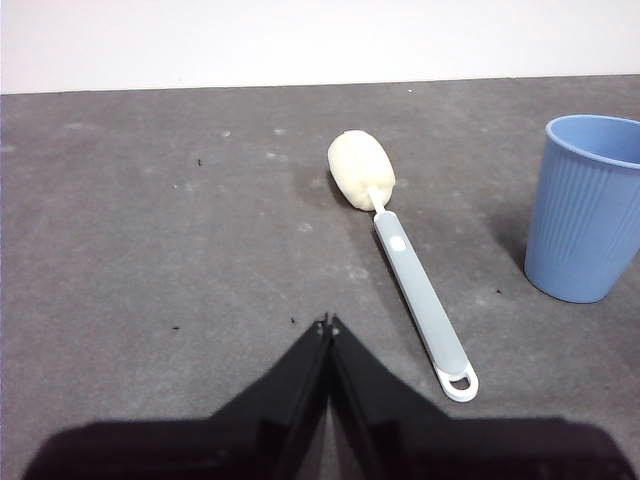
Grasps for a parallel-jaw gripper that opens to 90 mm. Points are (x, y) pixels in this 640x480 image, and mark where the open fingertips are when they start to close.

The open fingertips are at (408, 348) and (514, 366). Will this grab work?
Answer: No

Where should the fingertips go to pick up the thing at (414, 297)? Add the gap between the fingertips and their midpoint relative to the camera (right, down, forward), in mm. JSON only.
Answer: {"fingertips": [[385, 298], [443, 292]], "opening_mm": 40, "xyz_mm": [58, 37, 303]}

